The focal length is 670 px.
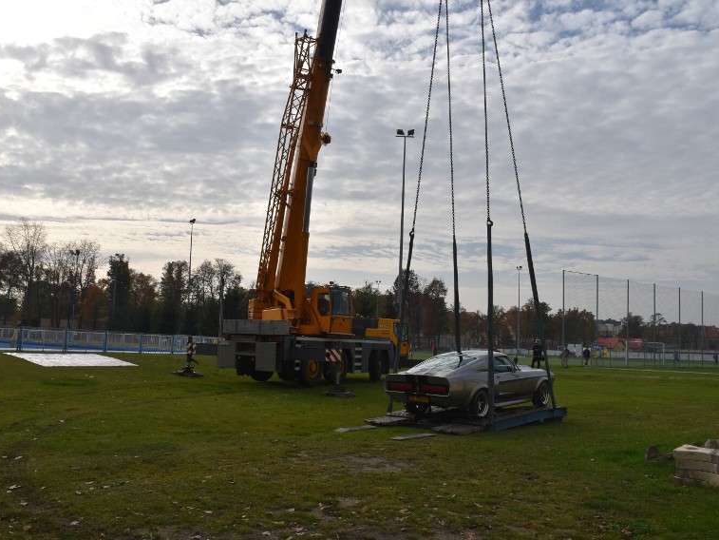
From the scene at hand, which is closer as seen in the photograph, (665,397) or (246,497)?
(246,497)

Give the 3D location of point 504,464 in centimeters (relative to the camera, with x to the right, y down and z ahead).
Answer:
(212, 284, 982)

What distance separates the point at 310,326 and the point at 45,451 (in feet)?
43.5

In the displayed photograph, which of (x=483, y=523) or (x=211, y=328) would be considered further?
(x=211, y=328)

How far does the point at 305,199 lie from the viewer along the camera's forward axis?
22460 millimetres

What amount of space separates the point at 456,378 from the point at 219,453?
5.24 metres

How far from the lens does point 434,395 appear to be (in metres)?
13.5

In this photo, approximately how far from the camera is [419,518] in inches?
270

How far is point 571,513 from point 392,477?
7.99 feet

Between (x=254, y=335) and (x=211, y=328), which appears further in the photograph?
(x=211, y=328)

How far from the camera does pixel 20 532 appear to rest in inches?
238

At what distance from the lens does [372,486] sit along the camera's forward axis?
821 centimetres

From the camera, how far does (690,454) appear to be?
8.47 m

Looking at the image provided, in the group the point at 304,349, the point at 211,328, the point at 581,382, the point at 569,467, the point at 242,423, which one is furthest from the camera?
the point at 211,328

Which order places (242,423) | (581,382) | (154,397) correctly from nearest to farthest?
(242,423) → (154,397) → (581,382)

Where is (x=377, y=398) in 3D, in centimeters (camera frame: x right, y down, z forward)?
(54, 384, 1999)

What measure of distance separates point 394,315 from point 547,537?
64.8m

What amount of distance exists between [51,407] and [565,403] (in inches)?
539

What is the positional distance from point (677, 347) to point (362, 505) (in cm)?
5210

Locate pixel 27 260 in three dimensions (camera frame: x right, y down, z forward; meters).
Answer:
(-36.81, -1.10, 73.71)

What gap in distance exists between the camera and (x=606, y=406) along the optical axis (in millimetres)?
18667

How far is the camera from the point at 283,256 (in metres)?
22.5

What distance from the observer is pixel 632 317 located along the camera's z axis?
51.3 metres
